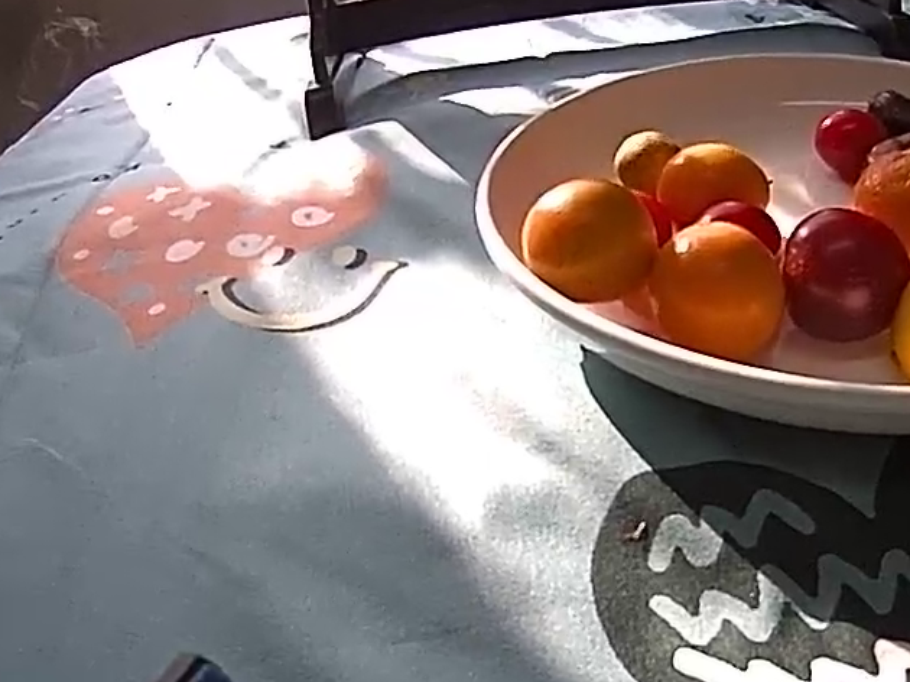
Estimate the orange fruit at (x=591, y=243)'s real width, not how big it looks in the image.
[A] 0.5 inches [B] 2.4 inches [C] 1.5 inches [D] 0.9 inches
C
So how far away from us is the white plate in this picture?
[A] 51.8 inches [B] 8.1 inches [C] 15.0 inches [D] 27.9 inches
C
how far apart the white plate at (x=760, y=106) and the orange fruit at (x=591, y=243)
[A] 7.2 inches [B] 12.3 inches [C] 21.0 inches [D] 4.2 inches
A
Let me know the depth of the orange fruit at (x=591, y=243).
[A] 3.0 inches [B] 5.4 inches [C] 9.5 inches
C
